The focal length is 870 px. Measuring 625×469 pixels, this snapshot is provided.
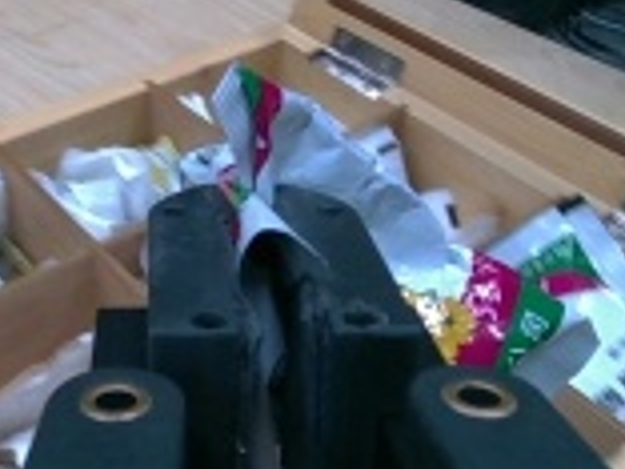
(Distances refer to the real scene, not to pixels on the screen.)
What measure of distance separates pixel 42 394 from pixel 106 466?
0.200 meters

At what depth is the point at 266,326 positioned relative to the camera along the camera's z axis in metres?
0.095

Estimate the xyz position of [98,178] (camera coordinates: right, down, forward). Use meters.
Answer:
(-0.078, -0.020, 0.308)

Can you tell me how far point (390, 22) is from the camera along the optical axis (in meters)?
0.357

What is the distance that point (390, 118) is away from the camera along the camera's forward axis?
0.335m

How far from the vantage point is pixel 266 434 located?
0.092m

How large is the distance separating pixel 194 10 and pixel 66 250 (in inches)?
12.13

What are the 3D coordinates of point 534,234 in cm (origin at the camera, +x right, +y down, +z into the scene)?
(6.9, 0.0, 29.0)

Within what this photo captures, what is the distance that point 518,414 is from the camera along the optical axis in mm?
72

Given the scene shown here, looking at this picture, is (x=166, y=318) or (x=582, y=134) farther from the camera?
(x=582, y=134)

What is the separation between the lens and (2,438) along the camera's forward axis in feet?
0.802

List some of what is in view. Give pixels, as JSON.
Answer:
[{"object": "crinkled tea packet", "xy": [282, 166]}]

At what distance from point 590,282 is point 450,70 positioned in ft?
0.319

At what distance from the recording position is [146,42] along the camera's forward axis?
0.509 m

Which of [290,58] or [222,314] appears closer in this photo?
[222,314]

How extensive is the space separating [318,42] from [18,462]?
216 millimetres

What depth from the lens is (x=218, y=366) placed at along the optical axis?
0.252 ft

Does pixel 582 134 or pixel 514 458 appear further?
pixel 582 134
